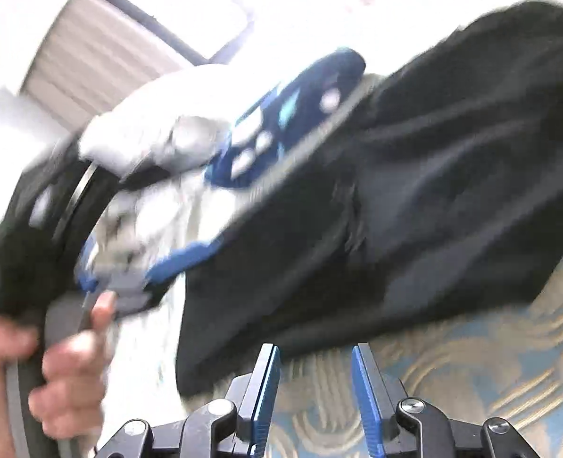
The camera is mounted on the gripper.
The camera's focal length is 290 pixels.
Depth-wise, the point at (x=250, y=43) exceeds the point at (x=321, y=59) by 62 inches.
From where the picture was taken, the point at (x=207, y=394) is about 9 inches away.
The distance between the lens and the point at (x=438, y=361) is 4 inches.
